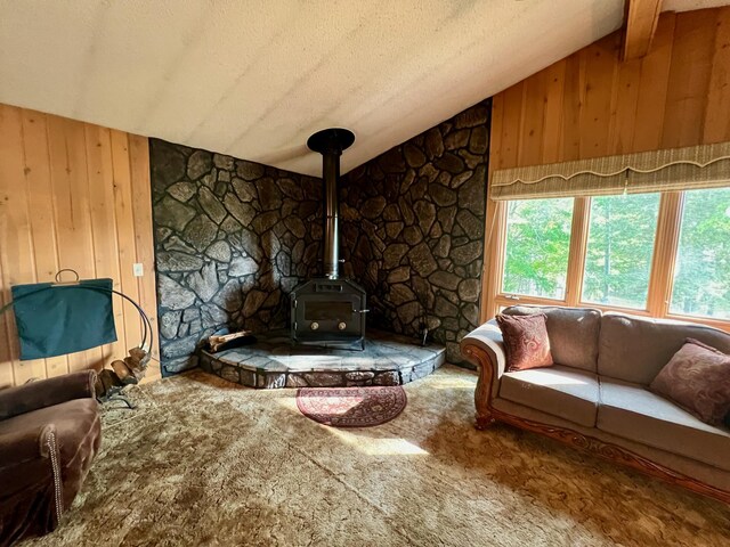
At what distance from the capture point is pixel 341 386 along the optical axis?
2906 millimetres

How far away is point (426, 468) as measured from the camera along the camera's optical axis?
1.89m

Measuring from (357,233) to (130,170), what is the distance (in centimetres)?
253

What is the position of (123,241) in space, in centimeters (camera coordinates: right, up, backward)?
(-206, 28, -268)

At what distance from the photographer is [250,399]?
266cm

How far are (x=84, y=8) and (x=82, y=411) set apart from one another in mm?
2082

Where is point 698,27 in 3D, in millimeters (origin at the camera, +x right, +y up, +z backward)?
(2385, 1757, -2244)

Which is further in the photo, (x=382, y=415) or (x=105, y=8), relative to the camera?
(x=382, y=415)

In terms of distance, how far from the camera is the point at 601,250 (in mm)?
2764

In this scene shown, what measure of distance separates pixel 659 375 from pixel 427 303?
6.85 ft

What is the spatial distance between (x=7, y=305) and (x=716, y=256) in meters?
4.90

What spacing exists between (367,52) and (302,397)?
2711 mm

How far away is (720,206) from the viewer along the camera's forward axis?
2.28 metres

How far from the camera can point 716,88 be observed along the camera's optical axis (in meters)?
2.20

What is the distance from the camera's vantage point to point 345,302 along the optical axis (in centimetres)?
327

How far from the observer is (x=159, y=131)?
2676 millimetres

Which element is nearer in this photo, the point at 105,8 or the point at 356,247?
the point at 105,8

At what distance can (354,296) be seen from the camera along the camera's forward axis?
3232mm

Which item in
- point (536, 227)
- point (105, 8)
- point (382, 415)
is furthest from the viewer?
point (536, 227)

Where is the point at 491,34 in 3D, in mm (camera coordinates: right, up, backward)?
(881, 1671, -2195)

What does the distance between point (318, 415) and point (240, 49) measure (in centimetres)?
258

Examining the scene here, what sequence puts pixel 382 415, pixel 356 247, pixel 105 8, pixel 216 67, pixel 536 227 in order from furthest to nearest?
pixel 356 247 > pixel 536 227 > pixel 382 415 > pixel 216 67 > pixel 105 8

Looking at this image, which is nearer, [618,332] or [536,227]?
[618,332]
